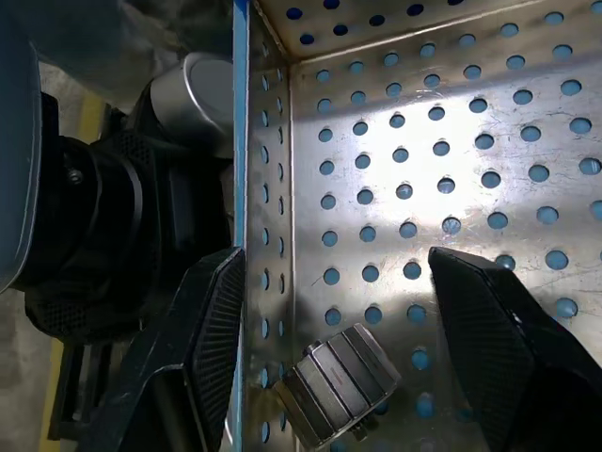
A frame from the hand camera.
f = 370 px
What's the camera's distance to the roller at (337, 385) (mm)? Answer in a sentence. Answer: It's roughly 107mm from the lens.
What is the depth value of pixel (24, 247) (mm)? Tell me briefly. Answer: 132mm, roughly.
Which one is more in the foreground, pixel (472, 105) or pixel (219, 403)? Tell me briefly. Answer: Going with pixel (219, 403).
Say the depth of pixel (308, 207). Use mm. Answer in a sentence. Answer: I'd say 146mm.
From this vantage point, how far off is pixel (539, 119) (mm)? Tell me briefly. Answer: Somewhere near 126mm.
